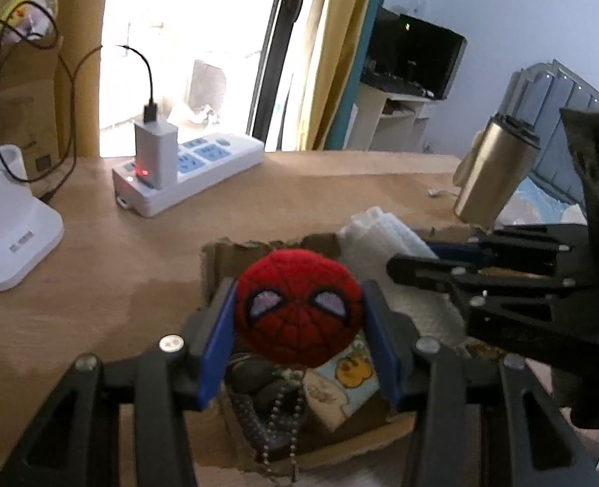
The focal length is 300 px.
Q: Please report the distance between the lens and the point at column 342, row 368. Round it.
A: About 17 centimetres from the camera.
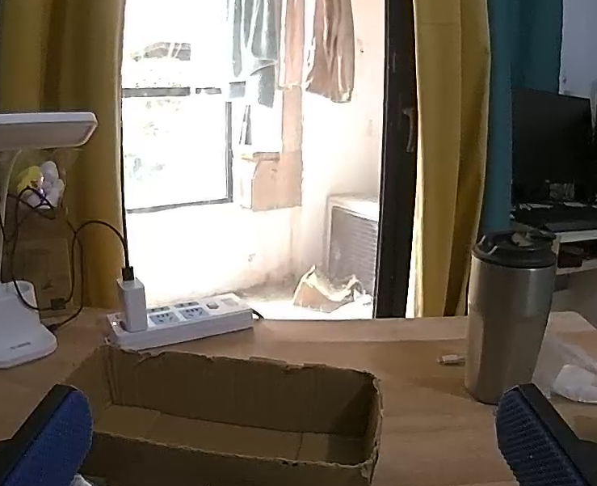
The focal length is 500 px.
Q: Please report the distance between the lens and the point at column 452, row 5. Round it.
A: About 101 centimetres from the camera.
